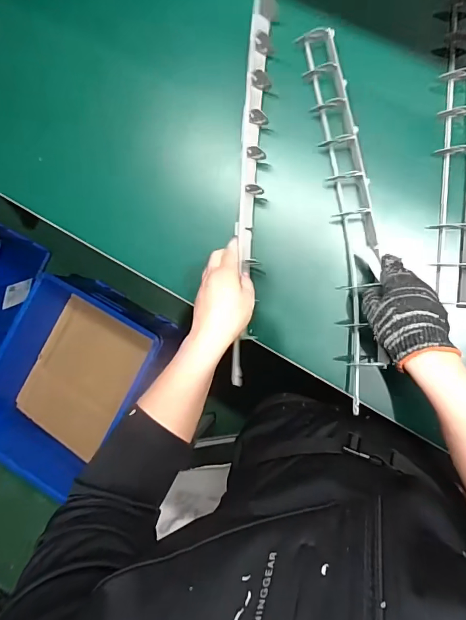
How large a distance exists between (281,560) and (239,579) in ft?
0.083

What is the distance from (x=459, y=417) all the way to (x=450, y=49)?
43.9 cm

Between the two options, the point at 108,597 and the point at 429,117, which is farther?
the point at 429,117

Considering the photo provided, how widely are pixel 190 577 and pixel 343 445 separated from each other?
0.772 feet

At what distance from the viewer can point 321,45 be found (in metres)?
0.493

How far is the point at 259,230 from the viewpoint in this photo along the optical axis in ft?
1.732

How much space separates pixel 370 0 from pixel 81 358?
1334mm

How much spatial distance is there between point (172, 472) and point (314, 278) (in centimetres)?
28.6

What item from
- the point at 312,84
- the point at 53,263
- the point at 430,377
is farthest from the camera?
the point at 53,263

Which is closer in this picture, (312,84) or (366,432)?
(366,432)

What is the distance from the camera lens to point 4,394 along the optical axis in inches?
54.14

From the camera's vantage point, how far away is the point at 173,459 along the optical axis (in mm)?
419

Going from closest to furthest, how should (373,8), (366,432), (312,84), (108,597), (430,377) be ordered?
1. (108,597)
2. (430,377)
3. (366,432)
4. (312,84)
5. (373,8)

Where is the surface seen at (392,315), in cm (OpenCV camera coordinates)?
(16.3, 0.5, 40.3)

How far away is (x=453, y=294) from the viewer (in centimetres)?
48.4

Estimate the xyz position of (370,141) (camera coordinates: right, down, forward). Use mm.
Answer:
(196, -240, 546)

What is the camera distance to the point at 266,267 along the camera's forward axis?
53.1 cm

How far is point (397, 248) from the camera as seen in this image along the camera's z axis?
574 millimetres

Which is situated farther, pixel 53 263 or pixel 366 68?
pixel 53 263

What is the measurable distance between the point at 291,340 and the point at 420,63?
38.6 cm

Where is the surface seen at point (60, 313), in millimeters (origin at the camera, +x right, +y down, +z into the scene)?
(-559, 5, 1375)

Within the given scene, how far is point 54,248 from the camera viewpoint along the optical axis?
1505 mm

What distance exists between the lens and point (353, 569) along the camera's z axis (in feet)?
0.771
